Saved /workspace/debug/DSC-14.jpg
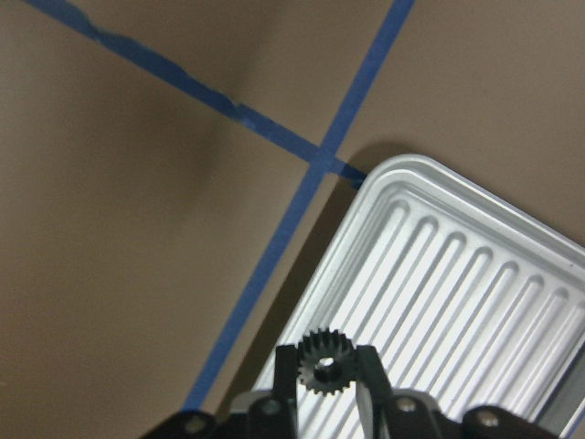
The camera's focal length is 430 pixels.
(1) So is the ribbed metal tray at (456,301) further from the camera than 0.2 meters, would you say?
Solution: Yes.
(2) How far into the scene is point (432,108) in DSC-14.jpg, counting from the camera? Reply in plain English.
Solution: Estimated at 0.231 meters.
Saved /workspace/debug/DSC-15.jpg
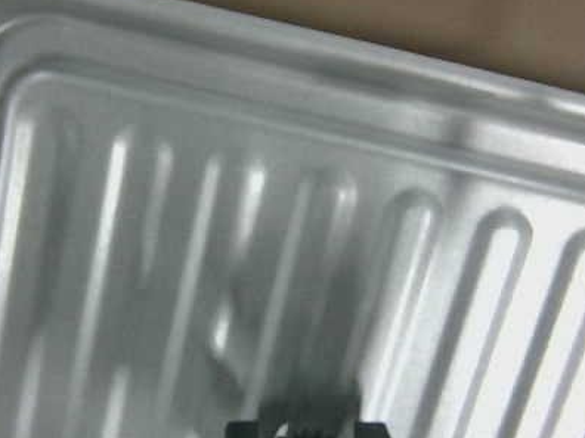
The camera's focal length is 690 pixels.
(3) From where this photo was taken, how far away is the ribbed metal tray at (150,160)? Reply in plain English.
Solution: Close to 0.146 meters.
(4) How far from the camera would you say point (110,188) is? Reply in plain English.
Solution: Roughly 0.147 meters.
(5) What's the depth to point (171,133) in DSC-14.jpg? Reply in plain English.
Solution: Roughly 0.217 meters.
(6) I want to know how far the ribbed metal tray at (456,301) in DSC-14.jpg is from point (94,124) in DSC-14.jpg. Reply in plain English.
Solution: Somewhere around 0.224 meters.
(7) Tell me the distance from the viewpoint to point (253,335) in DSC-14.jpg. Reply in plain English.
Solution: The camera is 0.245 meters from point (253,335) in DSC-14.jpg.
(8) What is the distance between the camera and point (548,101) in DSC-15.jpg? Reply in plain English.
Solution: About 0.144 meters.
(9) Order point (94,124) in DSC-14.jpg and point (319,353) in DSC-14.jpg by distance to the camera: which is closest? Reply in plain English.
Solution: Point (319,353) in DSC-14.jpg is closest.
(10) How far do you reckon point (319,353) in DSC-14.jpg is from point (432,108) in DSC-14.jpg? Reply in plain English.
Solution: Estimated: 0.151 meters.
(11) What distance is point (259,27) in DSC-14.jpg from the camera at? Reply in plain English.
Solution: Depth: 0.211 meters.
